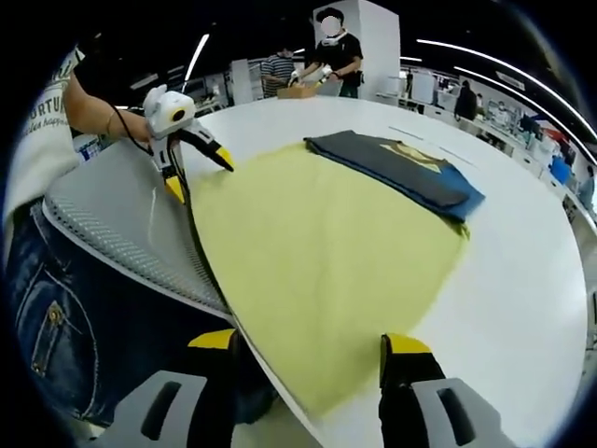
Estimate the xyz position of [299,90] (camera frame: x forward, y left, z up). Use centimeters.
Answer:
(108.2, 4.5, 105.4)

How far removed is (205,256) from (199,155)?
0.384 meters

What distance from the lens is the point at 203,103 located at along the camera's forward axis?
3.672 meters

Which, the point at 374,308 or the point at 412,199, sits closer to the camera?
the point at 374,308

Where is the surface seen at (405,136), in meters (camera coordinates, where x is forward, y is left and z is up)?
(0.426, -0.264, 0.279)

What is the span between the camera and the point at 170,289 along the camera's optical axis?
0.114 meters

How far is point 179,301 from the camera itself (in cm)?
12.4

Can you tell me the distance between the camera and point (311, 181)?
0.253 meters

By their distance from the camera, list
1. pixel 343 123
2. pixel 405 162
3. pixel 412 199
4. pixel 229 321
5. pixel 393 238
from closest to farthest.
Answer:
pixel 229 321 < pixel 393 238 < pixel 412 199 < pixel 405 162 < pixel 343 123

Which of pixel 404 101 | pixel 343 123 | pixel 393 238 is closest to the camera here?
pixel 393 238

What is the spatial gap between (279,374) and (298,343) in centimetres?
2.6

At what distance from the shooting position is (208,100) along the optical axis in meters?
3.816

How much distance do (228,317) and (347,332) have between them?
0.096 m

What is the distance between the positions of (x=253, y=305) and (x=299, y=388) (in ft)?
0.236

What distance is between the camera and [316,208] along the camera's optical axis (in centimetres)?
21.3

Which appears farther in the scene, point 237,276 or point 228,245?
point 228,245

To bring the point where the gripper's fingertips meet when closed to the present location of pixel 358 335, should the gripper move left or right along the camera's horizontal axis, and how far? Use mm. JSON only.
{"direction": "right", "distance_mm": 24}

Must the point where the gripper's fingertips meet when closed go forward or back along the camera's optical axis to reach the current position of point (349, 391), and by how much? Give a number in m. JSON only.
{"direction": "back", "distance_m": 0.034}

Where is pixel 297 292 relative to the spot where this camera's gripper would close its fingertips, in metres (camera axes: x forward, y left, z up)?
(0.020, 0.018, 0.016)

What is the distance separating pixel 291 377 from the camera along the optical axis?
0.343 feet

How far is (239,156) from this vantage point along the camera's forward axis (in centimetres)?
36.2

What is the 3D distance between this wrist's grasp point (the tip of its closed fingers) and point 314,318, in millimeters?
7

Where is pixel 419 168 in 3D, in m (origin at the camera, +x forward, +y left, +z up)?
(0.281, -0.192, 0.124)

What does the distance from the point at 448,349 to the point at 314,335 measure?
0.326 feet

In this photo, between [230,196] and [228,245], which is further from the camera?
[230,196]

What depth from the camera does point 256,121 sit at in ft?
2.015

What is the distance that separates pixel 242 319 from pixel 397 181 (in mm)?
252
